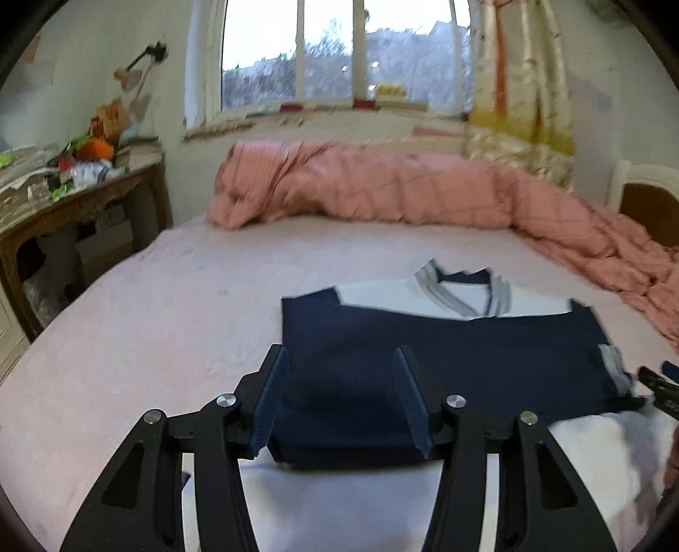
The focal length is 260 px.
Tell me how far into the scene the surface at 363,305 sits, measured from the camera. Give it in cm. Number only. 36.8
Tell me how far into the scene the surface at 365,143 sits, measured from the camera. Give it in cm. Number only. 89.1
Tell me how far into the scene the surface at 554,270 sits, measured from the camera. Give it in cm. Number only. 49.6
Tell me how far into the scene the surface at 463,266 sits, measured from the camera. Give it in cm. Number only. 49.6
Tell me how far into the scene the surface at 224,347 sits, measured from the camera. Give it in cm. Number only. 30.2
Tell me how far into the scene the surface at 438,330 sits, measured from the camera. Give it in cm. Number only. 30.5
